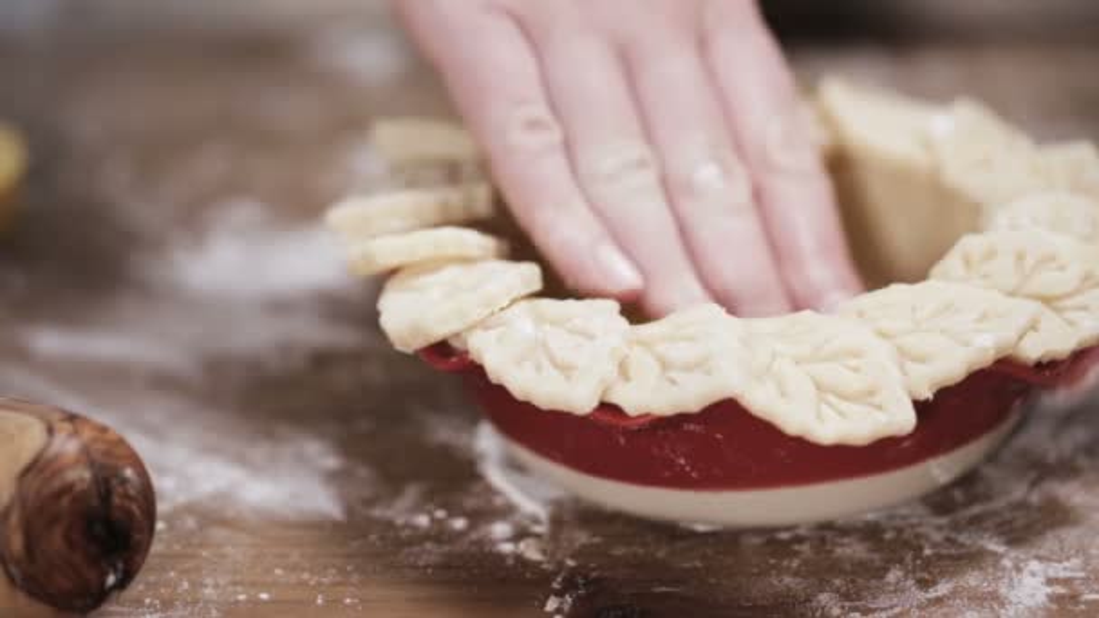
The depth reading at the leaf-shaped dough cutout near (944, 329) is 479 mm.
